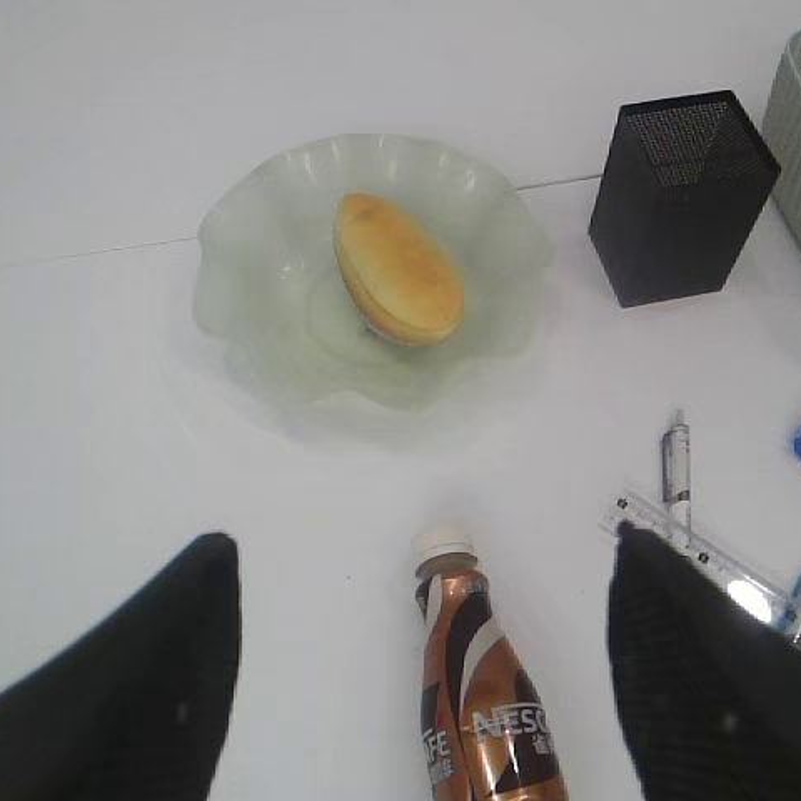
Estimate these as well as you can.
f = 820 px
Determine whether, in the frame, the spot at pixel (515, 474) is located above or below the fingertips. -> Above
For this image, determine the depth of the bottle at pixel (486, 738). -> ~35.1 centimetres
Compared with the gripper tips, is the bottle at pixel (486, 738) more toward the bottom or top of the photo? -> Bottom
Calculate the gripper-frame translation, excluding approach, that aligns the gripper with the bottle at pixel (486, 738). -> Right: 2.8 centimetres; down: 19.9 centimetres
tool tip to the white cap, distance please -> ~30.4 centimetres
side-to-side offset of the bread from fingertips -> Left: 1.1 centimetres
